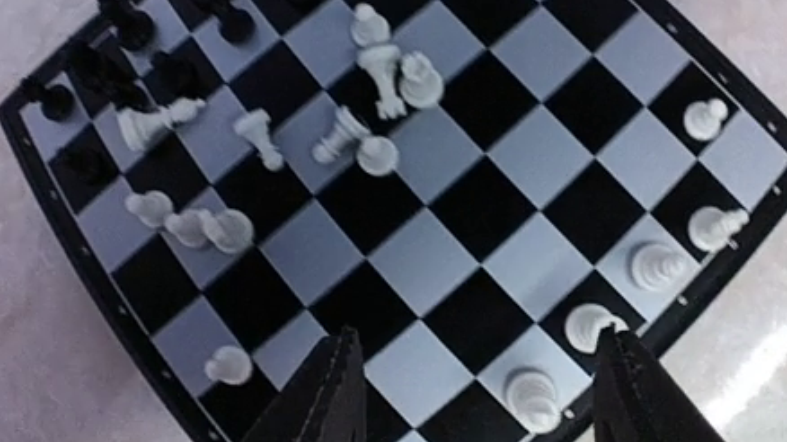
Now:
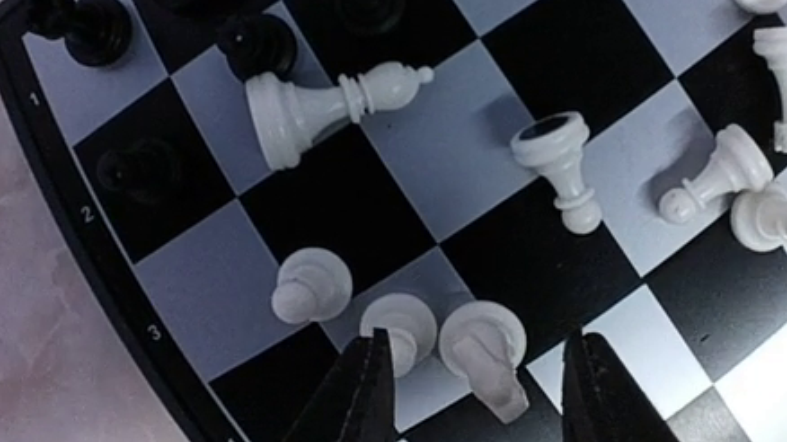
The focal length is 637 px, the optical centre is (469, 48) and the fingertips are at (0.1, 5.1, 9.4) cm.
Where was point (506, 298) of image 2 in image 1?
[244, 209]
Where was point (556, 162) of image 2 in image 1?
[250, 131]
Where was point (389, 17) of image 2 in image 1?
[183, 78]
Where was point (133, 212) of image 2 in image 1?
[76, 189]
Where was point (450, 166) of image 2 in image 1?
[216, 145]
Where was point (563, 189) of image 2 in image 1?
[259, 147]
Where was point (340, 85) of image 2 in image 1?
[160, 110]
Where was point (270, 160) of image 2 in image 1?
[133, 151]
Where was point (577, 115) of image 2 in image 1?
[261, 109]
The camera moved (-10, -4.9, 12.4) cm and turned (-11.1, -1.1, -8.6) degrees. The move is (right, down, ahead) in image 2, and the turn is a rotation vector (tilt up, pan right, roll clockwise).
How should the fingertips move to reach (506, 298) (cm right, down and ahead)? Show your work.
Match in image 1: (244, 209)
Lens distortion: too large to triangulate
Depth by eye ~ 12.7 cm
Right of the camera ~ 0.8 cm
Down from the camera ~ 5.3 cm
Offset = (right, down, depth) - fingertips = (0.8, 5.3, 12.7) - (0.1, 5.1, 9.4) = (0.7, 0.2, 3.3) cm
Between the fingers? no
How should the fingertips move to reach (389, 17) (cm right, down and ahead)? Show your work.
Match in image 1: (183, 78)
Lens distortion: too large to triangulate
Depth by eye ~ 13.0 cm
Right of the camera = (x - centre x) * depth / focal length = (389 - 469) * 13.0 / 637 = -1.6 cm
Down from the camera = (y - centre y) * depth / focal length = (17 - 48) * 13.0 / 637 = -0.6 cm
Offset = (right, down, depth) - fingertips = (-1.6, -0.6, 13.0) - (0.1, 5.1, 9.4) = (-1.7, -5.7, 3.6) cm
Between the fingers? no
